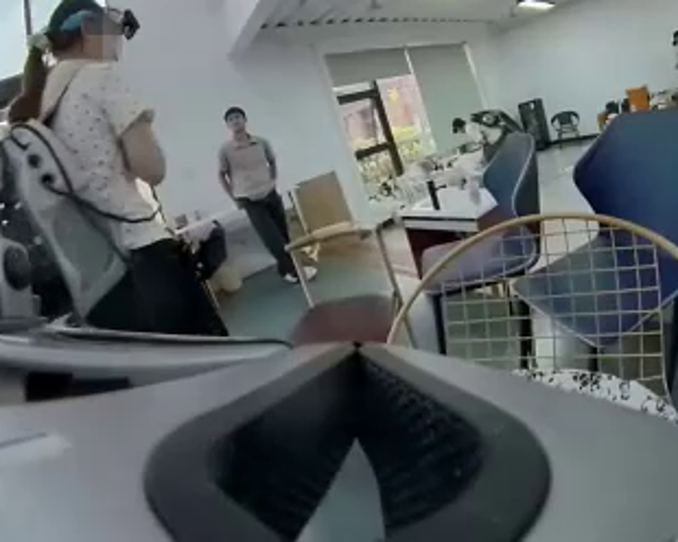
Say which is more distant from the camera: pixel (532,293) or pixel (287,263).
pixel (287,263)

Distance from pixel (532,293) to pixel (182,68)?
3.58 m

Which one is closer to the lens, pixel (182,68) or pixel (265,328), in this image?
pixel (265,328)

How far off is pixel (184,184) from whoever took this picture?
3.12 m

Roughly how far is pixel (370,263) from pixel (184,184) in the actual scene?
2.03 m

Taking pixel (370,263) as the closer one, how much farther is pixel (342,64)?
1.03 m

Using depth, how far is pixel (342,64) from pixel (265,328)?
3.46 m

